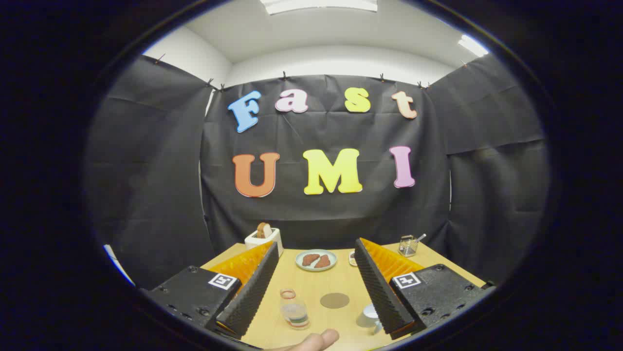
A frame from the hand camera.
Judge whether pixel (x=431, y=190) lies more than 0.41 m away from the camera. Yes
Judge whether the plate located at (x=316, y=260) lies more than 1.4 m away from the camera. No
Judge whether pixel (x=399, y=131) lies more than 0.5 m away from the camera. Yes
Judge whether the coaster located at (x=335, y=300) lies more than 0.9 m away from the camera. No
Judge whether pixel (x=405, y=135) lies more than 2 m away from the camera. No
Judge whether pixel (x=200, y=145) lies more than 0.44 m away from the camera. Yes
